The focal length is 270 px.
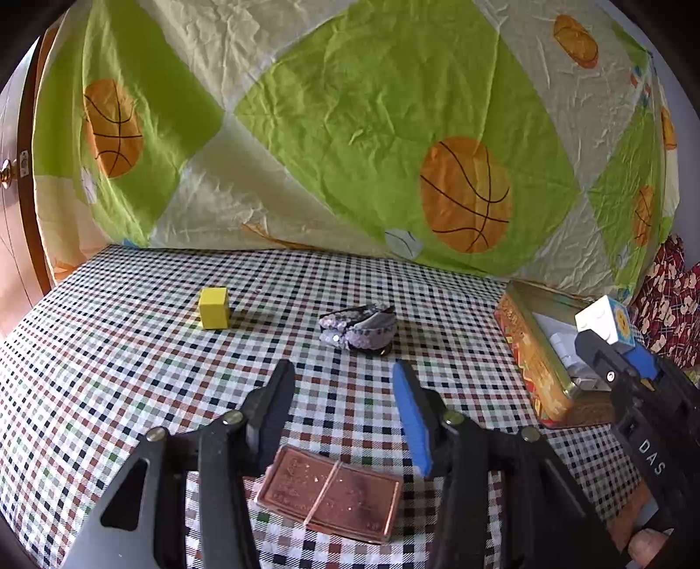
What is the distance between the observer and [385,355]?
0.236 meters

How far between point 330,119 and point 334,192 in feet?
0.310

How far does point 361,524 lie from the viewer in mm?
95

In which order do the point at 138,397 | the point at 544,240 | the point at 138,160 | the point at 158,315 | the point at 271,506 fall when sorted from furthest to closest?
the point at 544,240 → the point at 138,160 → the point at 158,315 → the point at 138,397 → the point at 271,506

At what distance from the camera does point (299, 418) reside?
17.1 cm

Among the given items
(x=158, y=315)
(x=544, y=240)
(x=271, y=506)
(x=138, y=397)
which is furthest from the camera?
(x=544, y=240)

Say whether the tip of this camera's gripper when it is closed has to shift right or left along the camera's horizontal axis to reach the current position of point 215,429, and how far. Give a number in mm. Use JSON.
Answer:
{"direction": "left", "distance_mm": 36}

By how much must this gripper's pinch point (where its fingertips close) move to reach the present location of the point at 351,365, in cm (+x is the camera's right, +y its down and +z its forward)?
(0.8, 2.1, 9.0)

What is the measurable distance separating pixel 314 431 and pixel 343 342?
8.2 centimetres

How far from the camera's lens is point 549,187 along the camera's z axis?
28.9cm

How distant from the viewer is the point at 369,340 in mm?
218

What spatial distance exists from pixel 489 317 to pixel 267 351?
0.910ft

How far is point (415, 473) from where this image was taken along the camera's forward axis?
14.3 cm

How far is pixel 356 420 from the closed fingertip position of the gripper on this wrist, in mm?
69

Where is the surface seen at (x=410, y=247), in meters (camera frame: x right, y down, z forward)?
(0.100, -0.075, 0.376)

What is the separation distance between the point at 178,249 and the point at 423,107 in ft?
1.274

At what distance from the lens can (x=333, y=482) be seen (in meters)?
0.115

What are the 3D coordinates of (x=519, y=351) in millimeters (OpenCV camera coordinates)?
(195, 57, 244)

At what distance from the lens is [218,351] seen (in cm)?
20.9

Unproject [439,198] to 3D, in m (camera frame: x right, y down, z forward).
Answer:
(0.123, -0.128, 0.307)

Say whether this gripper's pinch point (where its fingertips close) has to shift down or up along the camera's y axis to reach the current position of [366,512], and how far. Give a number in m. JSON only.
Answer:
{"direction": "down", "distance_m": 0.070}

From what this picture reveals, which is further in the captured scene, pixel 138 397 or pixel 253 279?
pixel 253 279

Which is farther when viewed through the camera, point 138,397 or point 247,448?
point 138,397

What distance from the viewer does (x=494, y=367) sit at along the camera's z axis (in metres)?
0.238

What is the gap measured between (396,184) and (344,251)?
0.128 meters

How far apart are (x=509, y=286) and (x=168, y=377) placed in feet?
1.241

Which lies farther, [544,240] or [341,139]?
[544,240]
